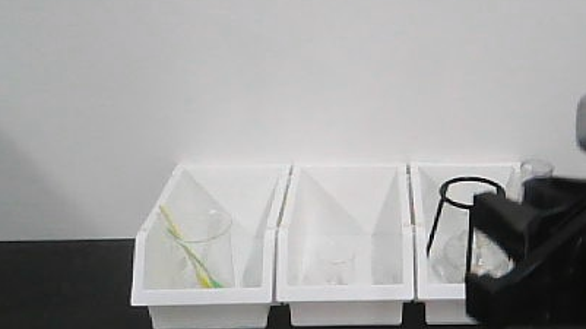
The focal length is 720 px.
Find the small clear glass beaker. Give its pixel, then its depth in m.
(335, 272), 0.923 m
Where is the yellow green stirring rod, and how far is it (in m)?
(208, 280), 0.900 m
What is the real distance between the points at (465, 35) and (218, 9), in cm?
31.3
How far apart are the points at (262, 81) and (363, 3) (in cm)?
16.6
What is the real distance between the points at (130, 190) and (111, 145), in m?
0.068
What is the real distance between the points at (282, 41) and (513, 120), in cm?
32.1
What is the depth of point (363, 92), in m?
0.947
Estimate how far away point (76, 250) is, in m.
1.009
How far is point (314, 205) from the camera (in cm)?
100.0
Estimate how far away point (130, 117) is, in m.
0.953
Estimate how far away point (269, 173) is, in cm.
97.4
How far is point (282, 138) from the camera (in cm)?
96.9
